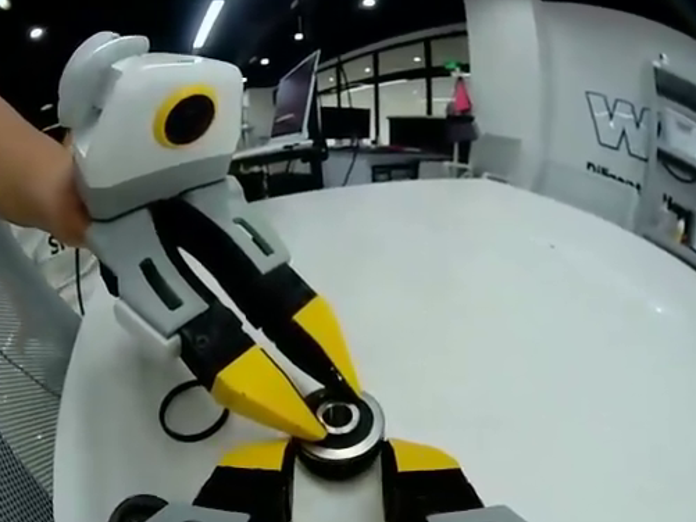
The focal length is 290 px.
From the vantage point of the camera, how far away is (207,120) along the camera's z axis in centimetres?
9.1

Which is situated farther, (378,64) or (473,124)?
(378,64)

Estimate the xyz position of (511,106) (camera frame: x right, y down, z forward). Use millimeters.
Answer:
(1227, -1207, 1742)

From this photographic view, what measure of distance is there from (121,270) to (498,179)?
240.6cm

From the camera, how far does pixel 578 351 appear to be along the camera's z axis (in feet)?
0.56

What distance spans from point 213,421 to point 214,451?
0.02 metres

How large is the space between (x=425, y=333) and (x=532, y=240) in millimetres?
320

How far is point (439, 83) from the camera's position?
301.6 centimetres

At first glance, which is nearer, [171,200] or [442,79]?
[171,200]

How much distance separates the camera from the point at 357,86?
13.359ft

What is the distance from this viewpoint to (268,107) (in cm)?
435.3

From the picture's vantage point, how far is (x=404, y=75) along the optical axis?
10.981 feet

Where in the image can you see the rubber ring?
(195, 438)

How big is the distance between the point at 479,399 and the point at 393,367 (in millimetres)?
56

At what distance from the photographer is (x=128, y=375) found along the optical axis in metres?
0.15

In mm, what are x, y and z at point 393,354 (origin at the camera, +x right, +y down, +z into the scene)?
(30, 59, 178)

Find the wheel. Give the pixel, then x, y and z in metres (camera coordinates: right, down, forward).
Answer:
(339, 428), at (-0.003, 0.069, 0.108)

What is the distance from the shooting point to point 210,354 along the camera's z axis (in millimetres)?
92

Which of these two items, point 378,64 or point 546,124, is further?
point 378,64
